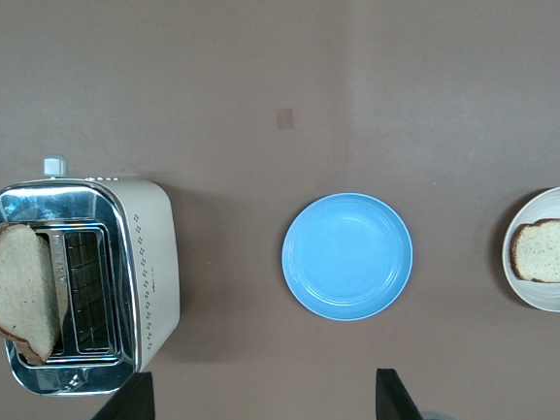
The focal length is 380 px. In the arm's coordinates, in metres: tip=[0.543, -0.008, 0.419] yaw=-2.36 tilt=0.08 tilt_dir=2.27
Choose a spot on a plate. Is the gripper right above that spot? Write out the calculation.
Plate: pixel (347, 251)
Going straight down, the gripper lands at: (286, 231)
Offset right in the picture ≈ 0.096 m
Offset up in the picture ≈ -0.033 m
Picture right, in the arm's axes = (cos(yaw), sin(yaw)) = (cos(-2.36), sin(-2.36)) = (-0.710, -0.704)
Picture up, in the arm's axes = (-sin(yaw), cos(yaw)) = (0.704, -0.710)
Move = offset right × picture right + offset up × picture up = 0.096 × (-0.710, -0.704) + (-0.033) × (0.704, -0.710) = (-0.091, -0.044) m
New position = tip + move = (0.543, -0.008) + (-0.091, -0.044) = (0.452, -0.052) m
Distance to move = √((-0.091)² + (-0.044)²) = 0.101 m
Lined up (within 0.02 m)? 0.101 ≥ 0.02, so no
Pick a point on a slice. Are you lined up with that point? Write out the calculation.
Slice: pixel (17, 305)
Going straight down, the gripper lands at: (286, 231)
Offset right in the picture ≈ -0.269 m
Offset up in the picture ≈ -0.036 m
Picture right, in the arm's axes = (cos(yaw), sin(yaw)) = (cos(-2.36), sin(-2.36)) = (-0.710, -0.704)
Picture up, in the arm's axes = (-sin(yaw), cos(yaw)) = (0.704, -0.710)
Move = offset right × picture right + offset up × picture up = -0.269 × (-0.710, -0.704) + (-0.036) × (0.704, -0.710) = (0.166, 0.215) m
New position = tip + move = (0.543, -0.008) + (0.166, 0.215) = (0.709, 0.207) m
Distance to move = √(0.166² + 0.215²) = 0.272 m
Lined up (within 0.02 m)? 0.272 ≥ 0.02, so no
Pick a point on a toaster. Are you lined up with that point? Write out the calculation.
Toaster: pixel (108, 227)
Going straight down, the gripper lands at: (286, 231)
Offset right in the picture ≈ -0.187 m
Offset up in the picture ≈ 0.036 m
Picture right, in the arm's axes = (cos(yaw), sin(yaw)) = (cos(-2.36), sin(-2.36)) = (-0.710, -0.704)
Picture up, in the arm's axes = (-sin(yaw), cos(yaw)) = (0.704, -0.710)
Move = offset right × picture right + offset up × picture up = -0.187 × (-0.710, -0.704) + 0.036 × (0.704, -0.710) = (0.158, 0.106) m
New position = tip + move = (0.543, -0.008) + (0.158, 0.106) = (0.701, 0.098) m
Distance to move = √(0.158² + 0.106²) = 0.190 m
Lined up (within 0.02 m)? 0.190 ≥ 0.02, so no
